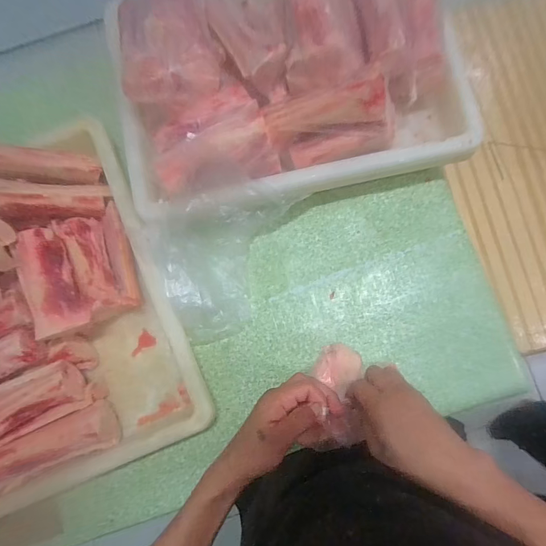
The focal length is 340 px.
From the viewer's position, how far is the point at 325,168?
58.0 centimetres

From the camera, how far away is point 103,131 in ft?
2.26

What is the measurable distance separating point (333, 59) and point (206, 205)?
12.45 inches

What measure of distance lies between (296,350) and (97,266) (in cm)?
39.0

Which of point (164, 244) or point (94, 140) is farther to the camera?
point (94, 140)

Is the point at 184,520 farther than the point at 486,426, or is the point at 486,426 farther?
the point at 486,426

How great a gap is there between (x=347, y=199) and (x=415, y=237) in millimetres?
150

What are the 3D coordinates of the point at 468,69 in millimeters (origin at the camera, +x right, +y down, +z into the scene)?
(501, -513, 881)

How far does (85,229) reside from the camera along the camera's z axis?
680 millimetres

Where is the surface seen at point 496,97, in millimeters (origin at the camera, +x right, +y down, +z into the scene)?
(577, -445, 871)

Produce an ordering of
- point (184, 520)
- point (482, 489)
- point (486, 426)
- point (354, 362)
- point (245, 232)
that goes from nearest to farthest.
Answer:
point (482, 489)
point (184, 520)
point (354, 362)
point (245, 232)
point (486, 426)

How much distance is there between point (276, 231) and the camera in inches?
26.61

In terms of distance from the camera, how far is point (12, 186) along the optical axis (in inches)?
25.46

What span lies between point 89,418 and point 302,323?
1.286ft

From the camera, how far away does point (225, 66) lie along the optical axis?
2.194ft

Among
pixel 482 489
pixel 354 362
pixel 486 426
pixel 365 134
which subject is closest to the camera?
pixel 482 489

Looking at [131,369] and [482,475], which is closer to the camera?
[482,475]

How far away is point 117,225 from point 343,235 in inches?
16.20

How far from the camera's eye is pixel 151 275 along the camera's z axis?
60.8cm

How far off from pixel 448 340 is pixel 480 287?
115 millimetres

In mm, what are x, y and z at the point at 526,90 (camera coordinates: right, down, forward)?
(657, -466, 870)

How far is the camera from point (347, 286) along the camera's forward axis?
0.63 meters

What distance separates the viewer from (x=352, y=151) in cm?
59.1
